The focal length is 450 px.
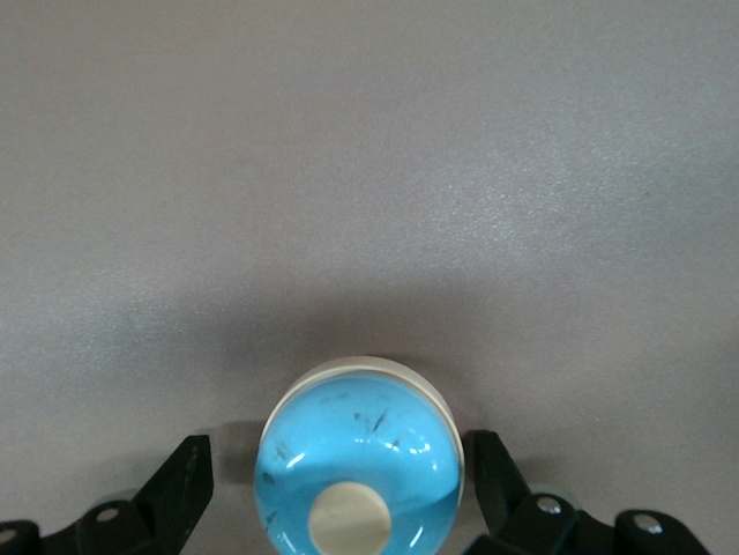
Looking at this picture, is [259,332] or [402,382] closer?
[402,382]

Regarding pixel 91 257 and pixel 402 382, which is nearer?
pixel 402 382

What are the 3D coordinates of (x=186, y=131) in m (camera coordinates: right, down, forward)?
(-0.063, -0.050, 0.150)

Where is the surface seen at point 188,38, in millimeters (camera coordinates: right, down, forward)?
(-62, -81, 149)

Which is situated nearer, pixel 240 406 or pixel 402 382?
pixel 402 382

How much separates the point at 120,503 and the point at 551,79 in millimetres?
170

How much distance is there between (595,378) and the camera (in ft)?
0.463

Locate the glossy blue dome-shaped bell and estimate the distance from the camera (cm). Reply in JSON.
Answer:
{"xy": [359, 461], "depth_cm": 10.9}

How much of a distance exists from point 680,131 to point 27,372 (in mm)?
232

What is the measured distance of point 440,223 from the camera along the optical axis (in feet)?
0.472

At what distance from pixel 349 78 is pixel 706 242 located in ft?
0.406

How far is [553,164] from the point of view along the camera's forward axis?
0.141 m

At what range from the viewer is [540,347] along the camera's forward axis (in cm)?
14.2

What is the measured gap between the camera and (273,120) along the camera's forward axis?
0.147m

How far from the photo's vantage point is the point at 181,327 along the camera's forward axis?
5.94 inches

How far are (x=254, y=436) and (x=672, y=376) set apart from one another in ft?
0.447

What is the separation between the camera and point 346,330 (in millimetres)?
147

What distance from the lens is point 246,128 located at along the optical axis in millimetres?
148
